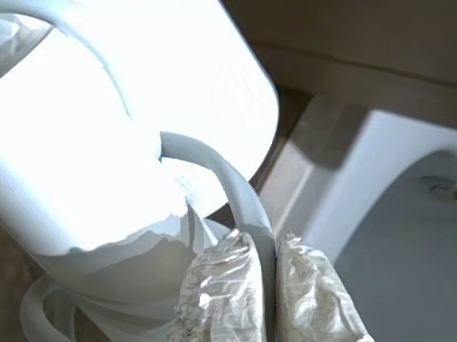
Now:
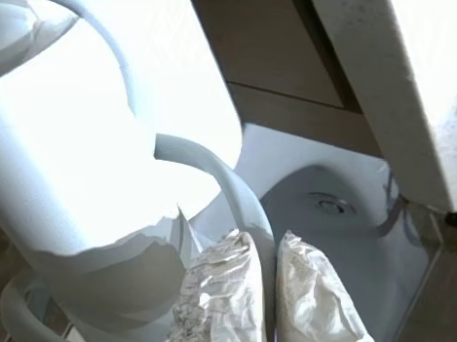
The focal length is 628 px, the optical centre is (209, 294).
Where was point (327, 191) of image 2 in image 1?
[445, 176]
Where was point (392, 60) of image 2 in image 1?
out of view
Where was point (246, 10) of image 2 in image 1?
out of view
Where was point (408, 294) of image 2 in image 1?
out of view
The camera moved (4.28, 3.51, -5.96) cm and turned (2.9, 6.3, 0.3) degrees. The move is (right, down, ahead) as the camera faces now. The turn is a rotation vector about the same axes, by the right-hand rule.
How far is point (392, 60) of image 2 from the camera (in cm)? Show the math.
Match in image 1: out of view, so can't triangulate
Estimated depth: about 29.3 cm
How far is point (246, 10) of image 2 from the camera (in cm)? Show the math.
Match in image 1: out of view, so can't triangulate
Estimated depth: about 36.2 cm
